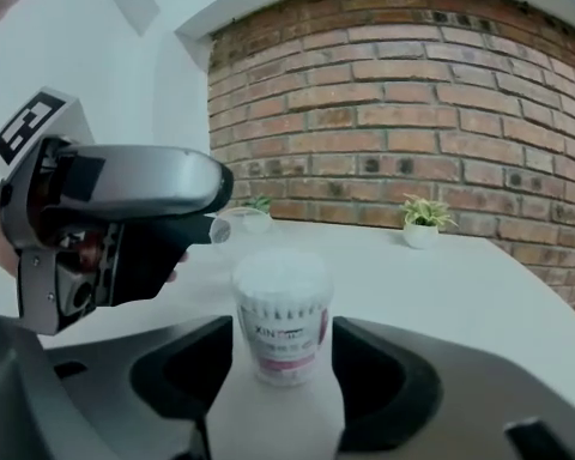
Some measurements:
**Question:** Is the point at x=207, y=137 more than 300 millimeters from where the picture was taken?
**Answer:** yes

**Question:** How far into the scene is the point at x=266, y=290, counting from the camera?
**Answer:** roughly 91 millimeters

**Question:** Which is nearer to us in this shot, the point at x=331, y=230 or the point at x=191, y=224?
**Answer:** the point at x=191, y=224

**Question:** What distance separates the point at x=307, y=135 from the camera?
**Answer:** roughly 426 millimeters

**Question:** For this image, determine the depth of the point at x=138, y=110.
**Answer:** roughly 343 millimeters

